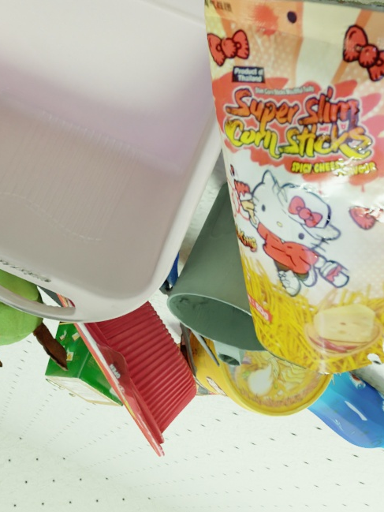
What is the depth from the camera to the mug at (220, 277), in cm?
54.4
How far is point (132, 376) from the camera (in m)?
0.639
